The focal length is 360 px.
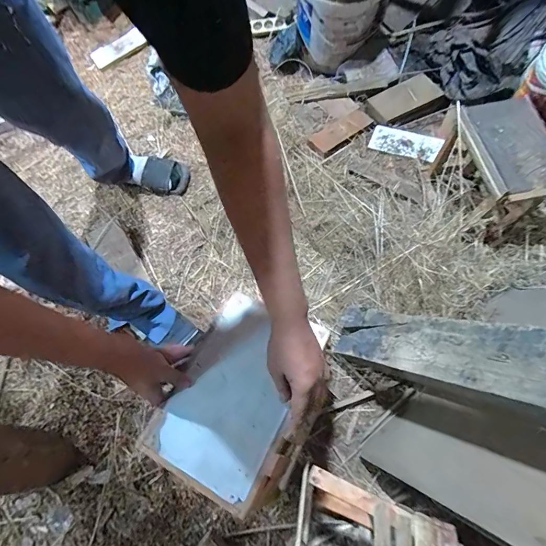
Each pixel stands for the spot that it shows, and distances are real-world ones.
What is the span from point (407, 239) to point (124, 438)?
829 millimetres

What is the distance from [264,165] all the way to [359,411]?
0.692 metres

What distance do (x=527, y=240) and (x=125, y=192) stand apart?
1150 millimetres

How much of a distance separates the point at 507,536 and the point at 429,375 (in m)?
0.230

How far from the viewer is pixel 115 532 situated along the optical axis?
747mm

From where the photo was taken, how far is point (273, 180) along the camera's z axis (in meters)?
0.376

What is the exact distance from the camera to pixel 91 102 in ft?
2.238

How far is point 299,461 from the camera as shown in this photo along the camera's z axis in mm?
812

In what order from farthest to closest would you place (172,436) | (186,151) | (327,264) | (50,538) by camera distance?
(186,151) → (327,264) → (50,538) → (172,436)

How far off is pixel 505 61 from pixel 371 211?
2.167 ft

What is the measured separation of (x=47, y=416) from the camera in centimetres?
83.2

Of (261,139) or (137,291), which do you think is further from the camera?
(137,291)

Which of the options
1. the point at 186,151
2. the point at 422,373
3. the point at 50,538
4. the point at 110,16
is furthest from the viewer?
the point at 110,16

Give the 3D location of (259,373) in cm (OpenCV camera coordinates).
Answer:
(-2.2, 15.9, 56.4)

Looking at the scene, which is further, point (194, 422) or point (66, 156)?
point (66, 156)

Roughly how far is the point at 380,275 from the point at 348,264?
11.6 centimetres

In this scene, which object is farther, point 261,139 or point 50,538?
point 50,538

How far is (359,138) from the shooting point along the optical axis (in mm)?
1200

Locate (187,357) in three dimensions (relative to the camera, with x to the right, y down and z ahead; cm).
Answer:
(-14.5, 14.3, 60.2)

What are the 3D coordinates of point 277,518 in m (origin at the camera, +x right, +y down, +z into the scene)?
(0.010, 0.536, 0.778)

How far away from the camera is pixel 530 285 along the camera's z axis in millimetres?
836

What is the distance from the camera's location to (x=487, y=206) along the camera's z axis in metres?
0.814

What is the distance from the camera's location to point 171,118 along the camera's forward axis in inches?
49.33
